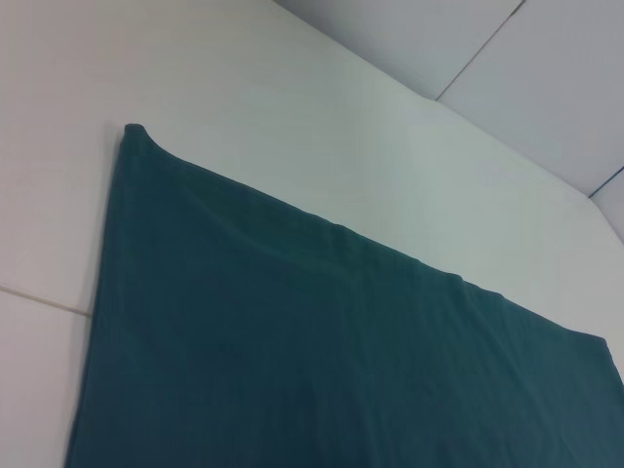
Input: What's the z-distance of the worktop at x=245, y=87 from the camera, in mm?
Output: 551mm.
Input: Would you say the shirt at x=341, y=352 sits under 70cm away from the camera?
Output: Yes.
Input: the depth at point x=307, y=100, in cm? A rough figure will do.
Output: 61cm.
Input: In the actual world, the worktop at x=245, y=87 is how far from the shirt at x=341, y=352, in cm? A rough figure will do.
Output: 29cm.
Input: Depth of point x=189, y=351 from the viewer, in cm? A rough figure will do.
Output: 31cm.
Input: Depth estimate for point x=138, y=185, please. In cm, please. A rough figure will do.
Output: 37cm.
